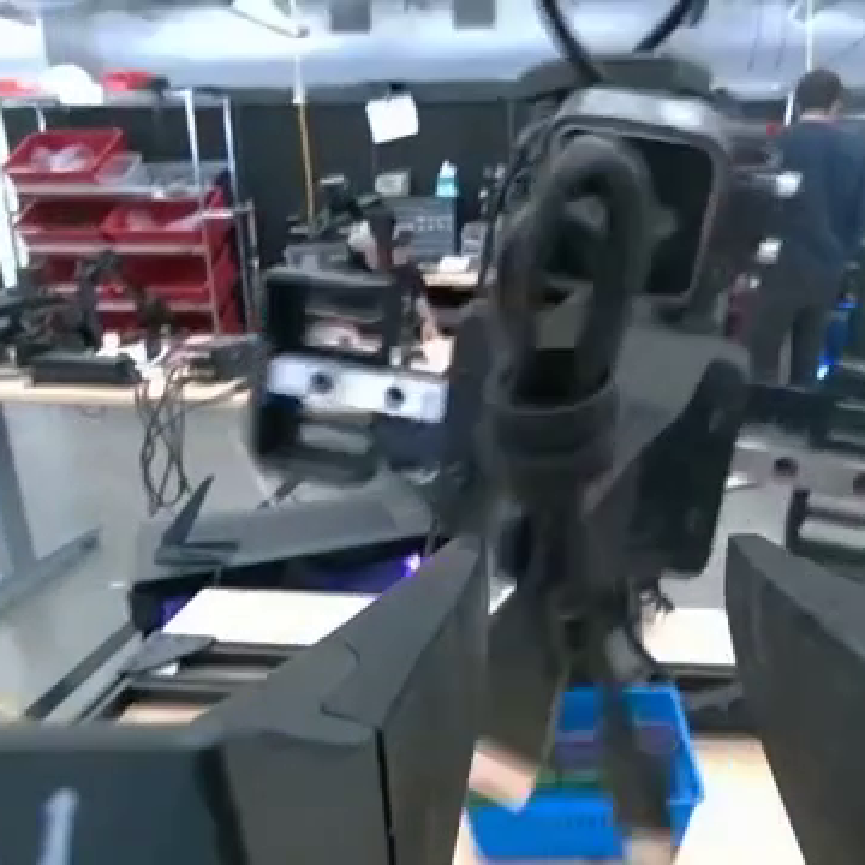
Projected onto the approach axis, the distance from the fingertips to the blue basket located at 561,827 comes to 26 centimetres.
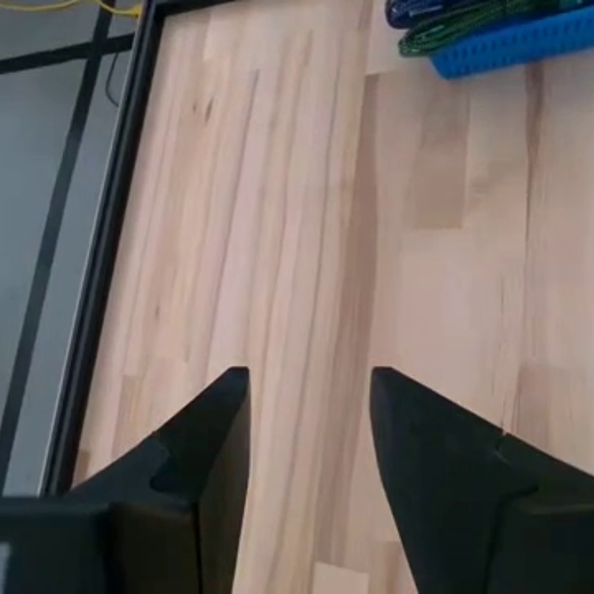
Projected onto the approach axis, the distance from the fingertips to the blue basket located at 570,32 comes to 33 centimetres.
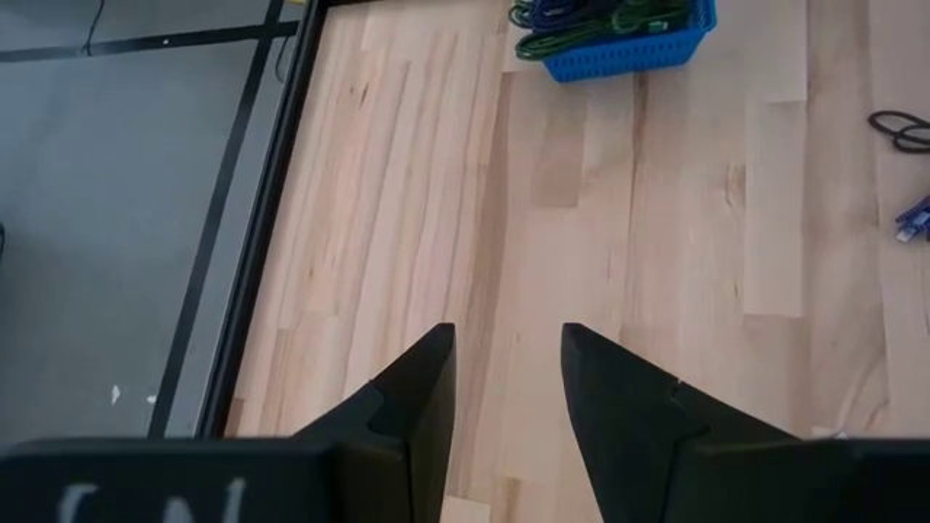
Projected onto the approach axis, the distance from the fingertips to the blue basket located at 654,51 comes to 36 centimetres.
